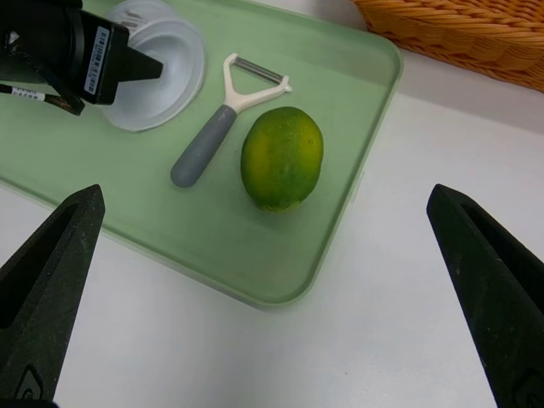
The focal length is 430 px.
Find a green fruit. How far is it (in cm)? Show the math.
Pixel: (284, 143)
Edge pixels: (274, 211), (289, 107)
Size in the image = sqrt((289 - 274)**2 + (211 - 107)**2) = 105 px
Actual size ~ 8.0 cm
Distance = focal length * actual size / size in the image = 430 * 8.0 / 105 = 32.8 cm
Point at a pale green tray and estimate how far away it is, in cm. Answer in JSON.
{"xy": [252, 251], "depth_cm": 35.5}
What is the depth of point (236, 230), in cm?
36.3
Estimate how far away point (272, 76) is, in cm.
40.0
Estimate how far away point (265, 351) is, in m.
0.330
